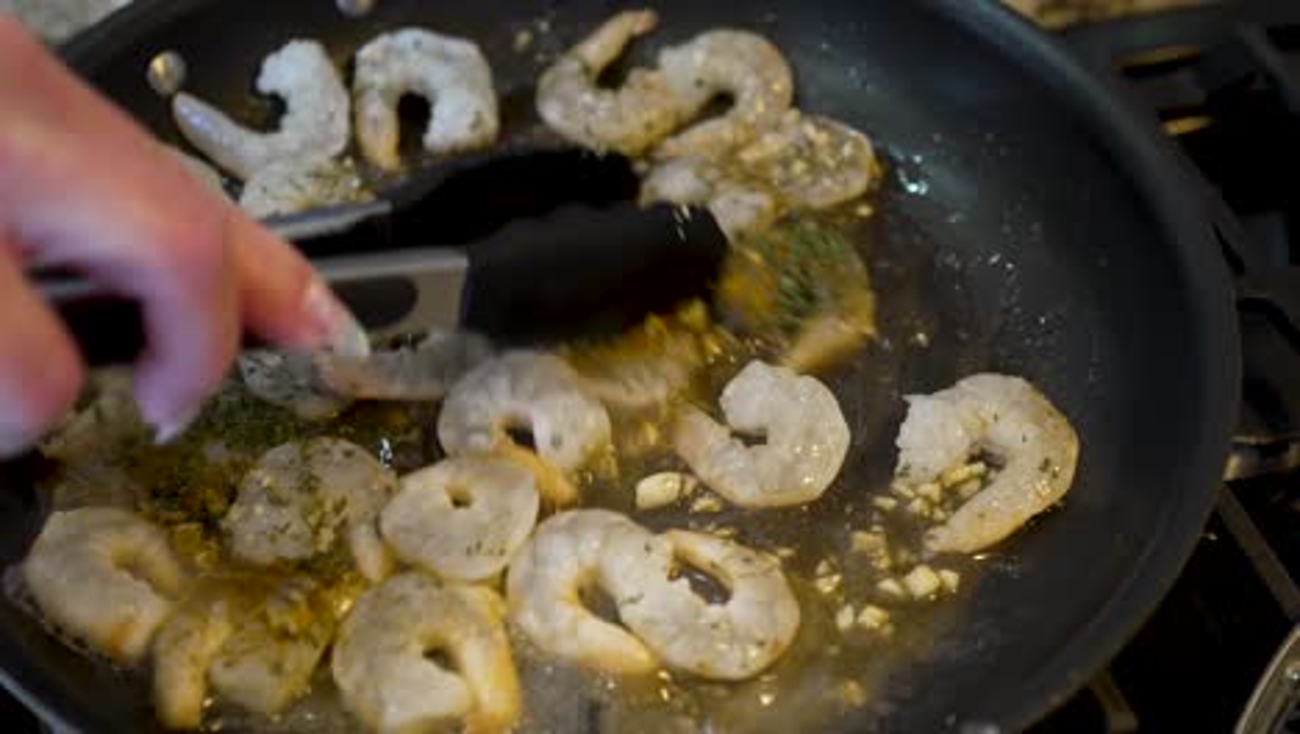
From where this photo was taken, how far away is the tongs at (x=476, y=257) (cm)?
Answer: Roughly 49.7 centimetres
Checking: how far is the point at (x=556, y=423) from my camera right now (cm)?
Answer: Roughly 52.4 centimetres
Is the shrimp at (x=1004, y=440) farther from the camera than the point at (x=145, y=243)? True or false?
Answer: True
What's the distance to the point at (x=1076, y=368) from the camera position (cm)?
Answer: Roughly 55.2 centimetres
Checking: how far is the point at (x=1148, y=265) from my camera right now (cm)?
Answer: Roughly 54.7 centimetres
